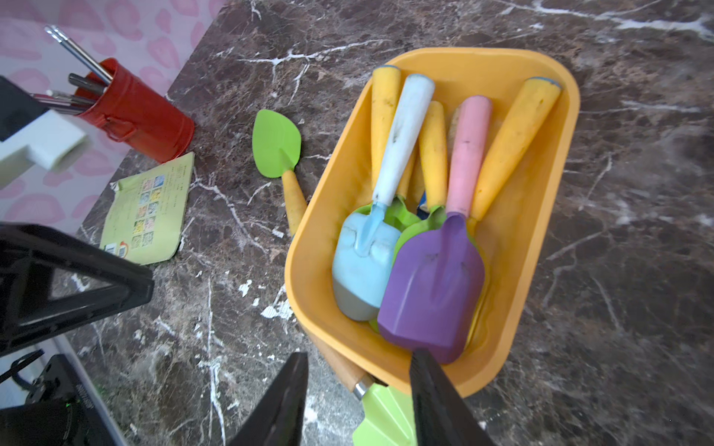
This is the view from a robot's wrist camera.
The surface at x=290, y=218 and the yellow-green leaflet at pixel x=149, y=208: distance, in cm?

That's roughly 30.0 cm.

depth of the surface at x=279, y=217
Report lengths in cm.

That's 30.8 cm.

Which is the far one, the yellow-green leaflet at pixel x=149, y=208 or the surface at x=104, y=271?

The yellow-green leaflet at pixel x=149, y=208, I'd say.

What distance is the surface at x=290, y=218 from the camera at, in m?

That's 0.256 m.

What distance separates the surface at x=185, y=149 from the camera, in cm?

It's about 42.2 cm away.

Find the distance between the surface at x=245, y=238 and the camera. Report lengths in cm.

Maybe 31.6 cm.

